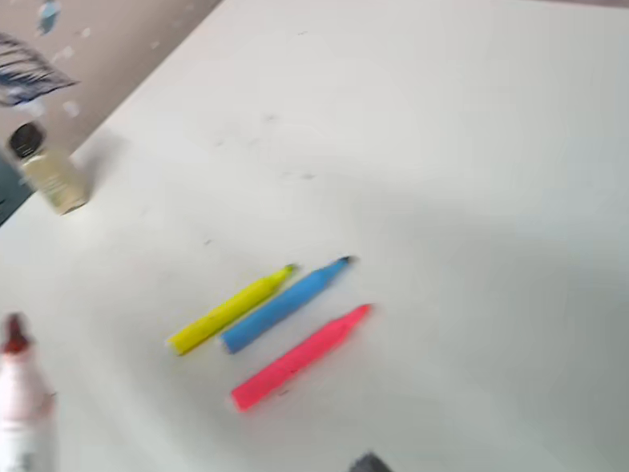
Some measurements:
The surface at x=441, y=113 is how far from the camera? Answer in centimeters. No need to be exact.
The camera is 53 cm from the surface at x=441, y=113.

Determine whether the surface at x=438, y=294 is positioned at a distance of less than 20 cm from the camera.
no

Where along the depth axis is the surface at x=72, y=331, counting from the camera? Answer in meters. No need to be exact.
0.49 m or so.

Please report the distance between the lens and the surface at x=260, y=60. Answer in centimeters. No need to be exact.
About 65 cm from the camera.

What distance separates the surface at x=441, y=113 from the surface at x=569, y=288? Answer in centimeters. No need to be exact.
About 18 cm.

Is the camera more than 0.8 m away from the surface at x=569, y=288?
no

